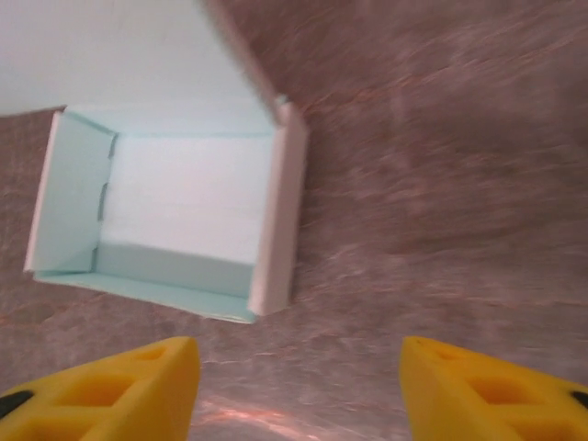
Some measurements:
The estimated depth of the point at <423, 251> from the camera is 18.2cm.
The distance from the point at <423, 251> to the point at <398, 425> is 8.7cm.
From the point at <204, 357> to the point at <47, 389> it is 15.8cm.
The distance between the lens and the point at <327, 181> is 20.3cm.
